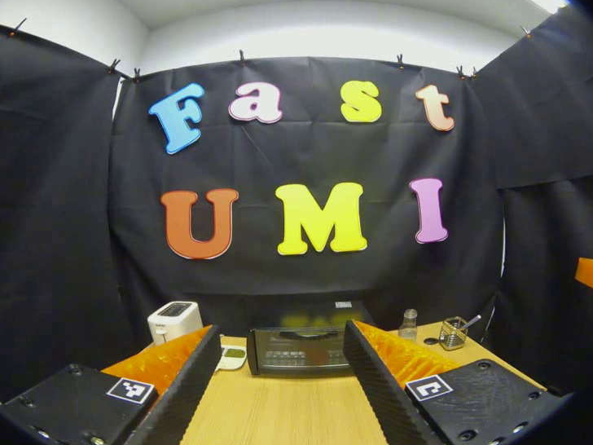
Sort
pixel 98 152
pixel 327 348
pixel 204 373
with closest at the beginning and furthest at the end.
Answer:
pixel 204 373
pixel 327 348
pixel 98 152

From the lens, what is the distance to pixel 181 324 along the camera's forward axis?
651 mm

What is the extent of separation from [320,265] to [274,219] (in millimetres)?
257

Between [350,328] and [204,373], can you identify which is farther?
[350,328]

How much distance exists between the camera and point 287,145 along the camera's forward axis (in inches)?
37.95

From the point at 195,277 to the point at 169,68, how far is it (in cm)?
118.8

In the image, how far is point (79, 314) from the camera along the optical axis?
23.75 inches

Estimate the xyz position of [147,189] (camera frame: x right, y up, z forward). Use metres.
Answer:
(-0.569, 0.142, 0.874)

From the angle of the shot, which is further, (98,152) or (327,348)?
(98,152)

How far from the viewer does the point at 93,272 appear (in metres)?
0.692

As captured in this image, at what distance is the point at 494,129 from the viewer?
0.936 metres

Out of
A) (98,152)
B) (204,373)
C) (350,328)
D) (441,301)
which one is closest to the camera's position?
(204,373)

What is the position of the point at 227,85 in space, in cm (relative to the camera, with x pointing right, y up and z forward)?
(-29.4, 67.5, 95.9)

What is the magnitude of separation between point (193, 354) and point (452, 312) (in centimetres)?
117.7

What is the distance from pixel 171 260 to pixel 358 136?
3.007ft

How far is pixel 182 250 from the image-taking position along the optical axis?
89.3 cm

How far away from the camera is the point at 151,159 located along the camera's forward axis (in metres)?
0.894

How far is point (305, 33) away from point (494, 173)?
1275 millimetres

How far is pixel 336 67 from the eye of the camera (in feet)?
3.244

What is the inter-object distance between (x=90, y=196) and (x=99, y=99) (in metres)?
0.465

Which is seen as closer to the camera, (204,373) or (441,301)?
(204,373)

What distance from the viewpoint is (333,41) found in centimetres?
105.1

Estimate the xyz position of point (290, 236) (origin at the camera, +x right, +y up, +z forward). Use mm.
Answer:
(-22, -59, 949)
